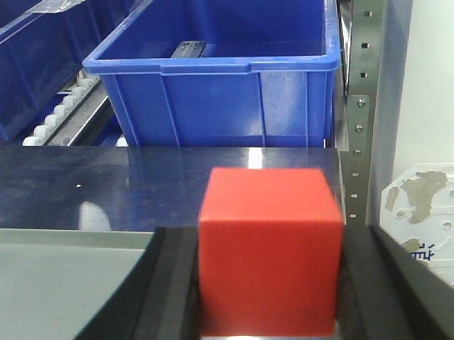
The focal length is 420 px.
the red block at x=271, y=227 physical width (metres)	0.033
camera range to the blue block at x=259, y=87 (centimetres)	55.6
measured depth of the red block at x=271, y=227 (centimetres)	9.3
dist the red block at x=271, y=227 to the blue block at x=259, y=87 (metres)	0.473
